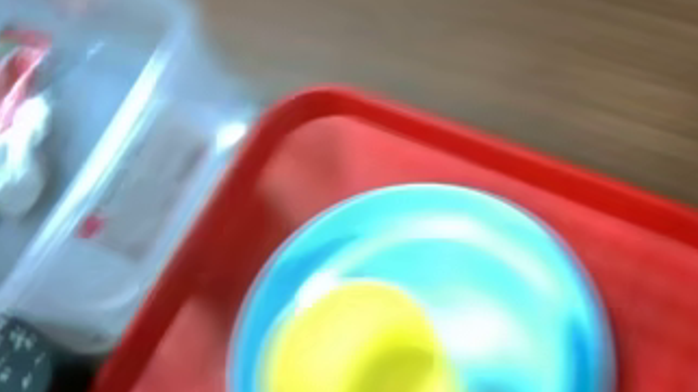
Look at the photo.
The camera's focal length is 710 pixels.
What is the depth value of the light blue plate @ [532, 332]? 334 mm
Checking: how far is pixel [499, 343] from my camera right now? 341 mm
What's the distance to pixel [490, 332] from the camera position? 345 mm
Need depth of pixel [89, 5] from the camera. 428 mm
how far between the light blue plate @ [532, 332] and pixel [490, 332] 21 mm
Please tell me the depth of pixel [122, 278] as seen from the camera. 392 mm
Pixel [131, 386] is how far from the camera? 405 mm
Estimate depth: pixel [469, 33]. 432 mm
